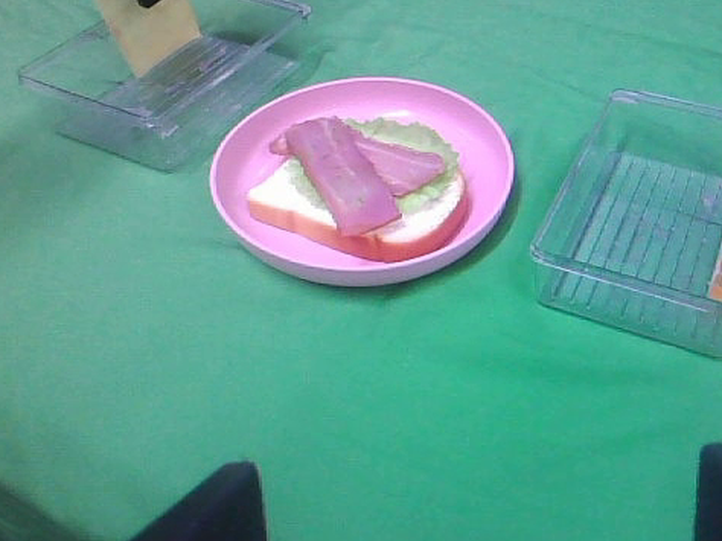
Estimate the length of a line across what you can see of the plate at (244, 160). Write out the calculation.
Physical span ≈ 20.2 cm
Edges: (210, 182), (512, 182)
Span in pixels = 512 − 210 = 302 px
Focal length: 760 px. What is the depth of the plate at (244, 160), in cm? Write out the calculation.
Depth = focal length × physical span / span in pixels = 760 × 20.2 / 302 = 50.8 cm
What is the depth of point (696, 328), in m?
0.440
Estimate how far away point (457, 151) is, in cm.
54.0
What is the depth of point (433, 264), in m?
0.475
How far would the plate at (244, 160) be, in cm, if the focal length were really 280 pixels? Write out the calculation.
Depth = focal length × physical span / span in pixels = 280 × 20.2 / 302 = 18.7 cm
